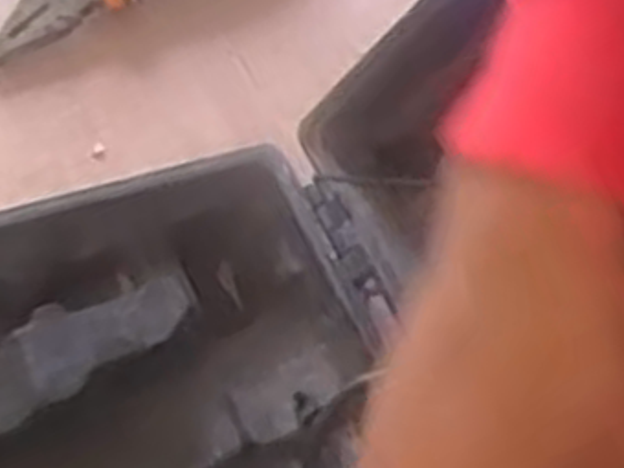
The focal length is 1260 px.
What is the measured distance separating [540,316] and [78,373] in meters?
0.275

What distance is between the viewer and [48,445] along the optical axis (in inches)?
21.74

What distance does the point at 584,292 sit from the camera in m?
0.296

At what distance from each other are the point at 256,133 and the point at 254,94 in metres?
0.025

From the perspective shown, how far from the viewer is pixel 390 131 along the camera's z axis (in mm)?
594

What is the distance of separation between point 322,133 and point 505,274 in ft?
0.986

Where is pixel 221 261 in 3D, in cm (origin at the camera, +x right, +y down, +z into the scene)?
(-4.2, 1.2, 60.0)

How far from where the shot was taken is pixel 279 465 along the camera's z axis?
57.2 cm

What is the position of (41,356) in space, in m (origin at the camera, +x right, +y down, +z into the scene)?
(-0.109, 0.049, 0.524)

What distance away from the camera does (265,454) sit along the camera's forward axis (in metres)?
0.573

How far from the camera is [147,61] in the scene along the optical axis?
68.7 cm

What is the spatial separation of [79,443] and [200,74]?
0.726 ft

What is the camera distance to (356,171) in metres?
0.602

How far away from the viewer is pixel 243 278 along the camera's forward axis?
0.603m

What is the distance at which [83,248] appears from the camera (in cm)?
55.7

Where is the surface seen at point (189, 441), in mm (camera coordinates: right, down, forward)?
(-53, 90, 562)
